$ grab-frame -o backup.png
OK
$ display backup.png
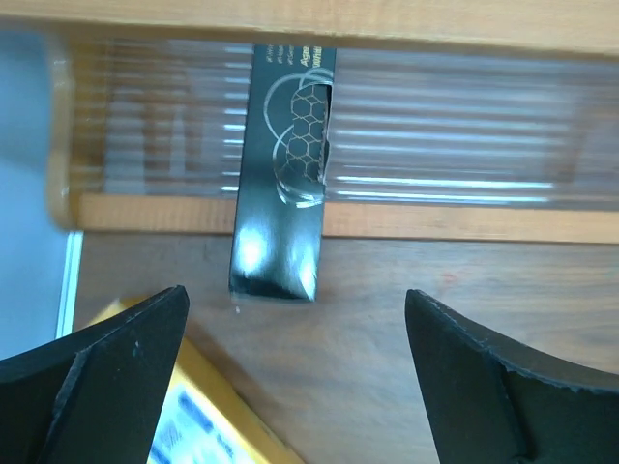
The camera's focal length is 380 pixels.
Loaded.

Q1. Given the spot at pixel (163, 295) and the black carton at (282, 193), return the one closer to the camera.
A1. spot at pixel (163, 295)

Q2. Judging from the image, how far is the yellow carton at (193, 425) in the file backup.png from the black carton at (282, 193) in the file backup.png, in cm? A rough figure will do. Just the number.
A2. 13

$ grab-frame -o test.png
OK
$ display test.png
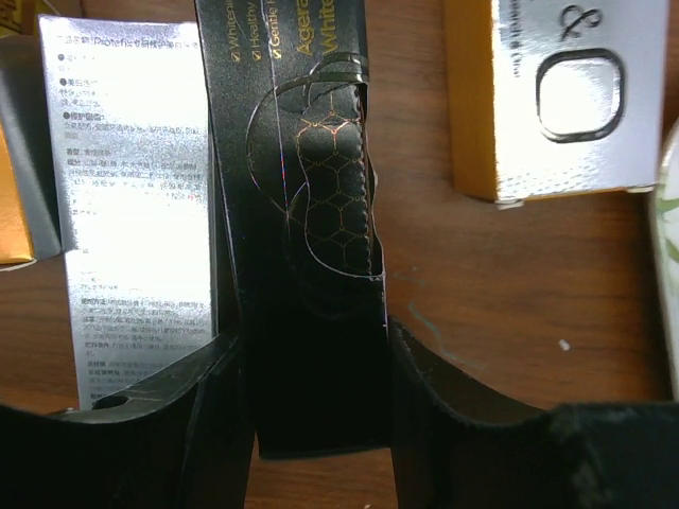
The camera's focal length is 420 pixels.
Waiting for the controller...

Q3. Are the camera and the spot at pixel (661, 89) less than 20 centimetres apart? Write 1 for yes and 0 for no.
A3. 1

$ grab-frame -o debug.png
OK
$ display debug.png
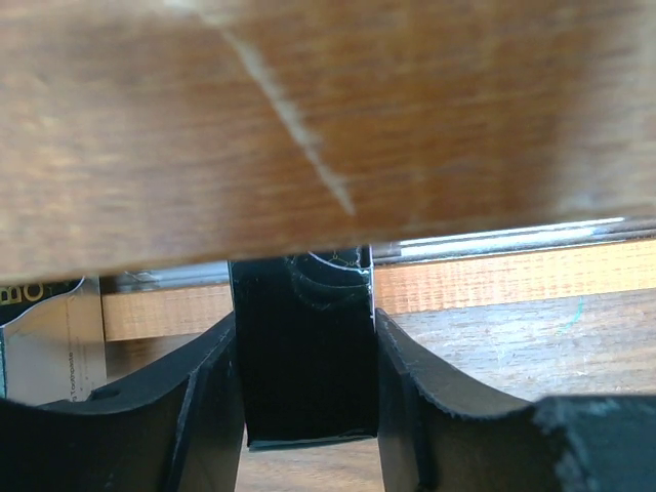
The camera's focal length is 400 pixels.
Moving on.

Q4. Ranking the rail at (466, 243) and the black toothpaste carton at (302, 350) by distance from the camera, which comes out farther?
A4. rail

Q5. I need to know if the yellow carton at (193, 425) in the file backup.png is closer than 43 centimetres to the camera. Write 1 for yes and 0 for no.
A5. 1

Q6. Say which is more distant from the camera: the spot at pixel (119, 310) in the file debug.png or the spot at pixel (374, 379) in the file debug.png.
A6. spot at pixel (119, 310) in the file debug.png

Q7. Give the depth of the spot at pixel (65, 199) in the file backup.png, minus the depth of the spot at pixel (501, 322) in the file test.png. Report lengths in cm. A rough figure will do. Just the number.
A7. 3

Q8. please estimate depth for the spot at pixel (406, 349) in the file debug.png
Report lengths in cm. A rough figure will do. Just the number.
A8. 10

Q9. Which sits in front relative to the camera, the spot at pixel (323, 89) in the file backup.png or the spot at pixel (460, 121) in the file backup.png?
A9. spot at pixel (323, 89) in the file backup.png

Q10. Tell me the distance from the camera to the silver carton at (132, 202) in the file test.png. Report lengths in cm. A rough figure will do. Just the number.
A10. 11

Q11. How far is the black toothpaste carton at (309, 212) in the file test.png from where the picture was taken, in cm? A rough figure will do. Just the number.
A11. 11

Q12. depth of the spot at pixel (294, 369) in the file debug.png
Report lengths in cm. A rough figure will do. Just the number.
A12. 12

